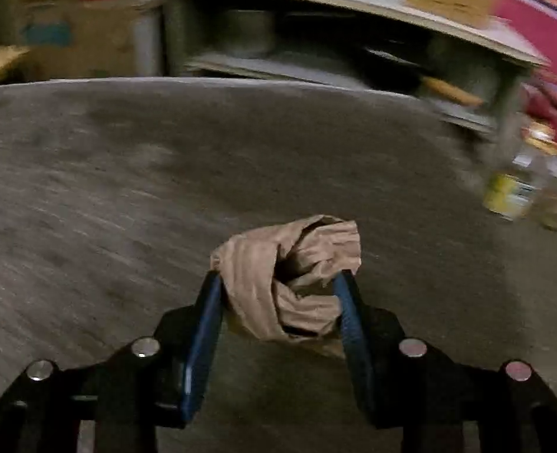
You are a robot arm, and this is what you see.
### Depth of the spot at (165, 84) from the viewer?
around 13.9 in

### Guess how far the spot at (467, 314) is from the lens.
around 8.2 in

### Checking: how far is the spot at (19, 85) from the spot at (263, 25)?
around 22.0 in

### Work out how far the spot at (263, 25) is from the camera's viewpoint.
around 28.4 in

### Guess how far the spot at (239, 15) is from the lens.
around 27.5 in

### Length of the straight line joining the spot at (165, 84) and the spot at (467, 314)?
around 13.8 in

